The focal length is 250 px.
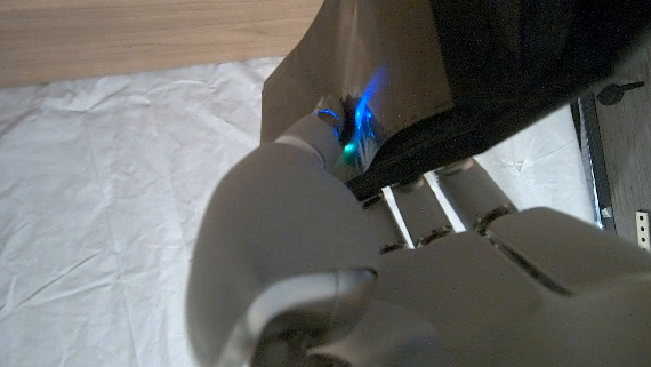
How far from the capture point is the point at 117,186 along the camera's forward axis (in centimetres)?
47.3

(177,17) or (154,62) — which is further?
(154,62)

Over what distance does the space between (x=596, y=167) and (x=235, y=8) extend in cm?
183.0

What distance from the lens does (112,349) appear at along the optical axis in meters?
0.458

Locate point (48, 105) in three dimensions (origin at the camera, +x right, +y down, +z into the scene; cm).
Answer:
(-50.1, -12.9, 46.2)

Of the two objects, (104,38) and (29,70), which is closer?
(104,38)

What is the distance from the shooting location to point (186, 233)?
48.3 centimetres

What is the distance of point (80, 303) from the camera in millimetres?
454

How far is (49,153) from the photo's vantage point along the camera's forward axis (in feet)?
1.504

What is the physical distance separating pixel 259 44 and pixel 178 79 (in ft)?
0.570

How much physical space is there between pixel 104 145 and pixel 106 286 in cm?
23.8

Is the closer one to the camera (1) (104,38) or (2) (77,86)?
(1) (104,38)

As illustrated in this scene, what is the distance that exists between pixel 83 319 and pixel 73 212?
0.179 meters

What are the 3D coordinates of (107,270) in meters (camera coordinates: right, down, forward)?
(-0.399, 0.147, 0.463)

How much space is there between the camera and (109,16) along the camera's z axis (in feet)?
1.138

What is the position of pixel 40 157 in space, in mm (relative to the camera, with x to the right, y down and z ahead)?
(-510, -43, 455)

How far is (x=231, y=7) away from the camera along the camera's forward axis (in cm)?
37.2

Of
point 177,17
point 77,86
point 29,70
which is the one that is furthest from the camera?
point 77,86

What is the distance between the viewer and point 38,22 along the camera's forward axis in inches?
13.26

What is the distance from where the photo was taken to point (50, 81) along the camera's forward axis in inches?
18.18

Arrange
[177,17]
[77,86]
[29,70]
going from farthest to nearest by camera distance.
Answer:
[77,86], [29,70], [177,17]

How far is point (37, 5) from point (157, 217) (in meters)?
0.309

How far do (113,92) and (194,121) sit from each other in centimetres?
15.3
